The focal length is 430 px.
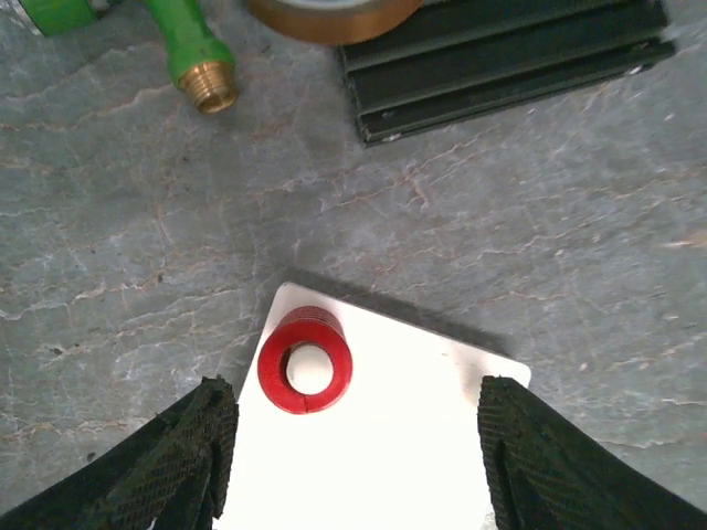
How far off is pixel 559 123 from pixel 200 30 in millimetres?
171

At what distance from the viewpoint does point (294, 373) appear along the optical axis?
0.420 feet

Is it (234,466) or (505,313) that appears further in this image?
(505,313)

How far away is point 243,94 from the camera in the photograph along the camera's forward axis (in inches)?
7.78

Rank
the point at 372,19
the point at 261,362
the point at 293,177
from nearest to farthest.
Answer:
the point at 261,362, the point at 372,19, the point at 293,177

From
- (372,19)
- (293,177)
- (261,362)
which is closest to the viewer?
(261,362)

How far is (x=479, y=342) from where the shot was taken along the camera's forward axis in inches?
8.22

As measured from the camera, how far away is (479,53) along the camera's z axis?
0.631ft

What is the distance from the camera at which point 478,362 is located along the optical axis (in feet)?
0.634

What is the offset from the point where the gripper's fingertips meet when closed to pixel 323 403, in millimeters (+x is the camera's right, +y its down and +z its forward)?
(-12, 8, 39)

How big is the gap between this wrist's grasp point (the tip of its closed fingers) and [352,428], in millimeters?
99

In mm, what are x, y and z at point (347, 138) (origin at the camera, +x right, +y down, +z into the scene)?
(-6, -62, 202)

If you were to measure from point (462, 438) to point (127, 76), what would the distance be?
0.729ft

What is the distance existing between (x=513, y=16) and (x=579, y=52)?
0.120 feet

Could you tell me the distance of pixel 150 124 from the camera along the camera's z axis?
194mm

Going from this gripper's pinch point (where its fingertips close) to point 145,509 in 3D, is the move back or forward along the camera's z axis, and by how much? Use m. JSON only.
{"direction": "back", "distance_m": 0.028}

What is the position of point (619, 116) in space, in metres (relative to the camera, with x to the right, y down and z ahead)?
(0.131, -0.078, 0.216)

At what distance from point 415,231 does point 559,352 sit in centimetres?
9.4

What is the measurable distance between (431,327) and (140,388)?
136mm

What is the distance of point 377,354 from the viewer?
0.189 m

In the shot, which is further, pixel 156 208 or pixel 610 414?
pixel 610 414

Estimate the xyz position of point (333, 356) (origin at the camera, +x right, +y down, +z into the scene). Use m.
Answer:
(-0.008, 0.026, 0.131)

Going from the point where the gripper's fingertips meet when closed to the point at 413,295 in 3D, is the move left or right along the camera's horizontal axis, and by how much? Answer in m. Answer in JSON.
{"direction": "right", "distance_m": 0.025}

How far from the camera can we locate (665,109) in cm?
21.9

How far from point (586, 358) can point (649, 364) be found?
0.114ft

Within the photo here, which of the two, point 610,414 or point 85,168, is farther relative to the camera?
point 610,414

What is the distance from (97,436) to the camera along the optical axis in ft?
0.628
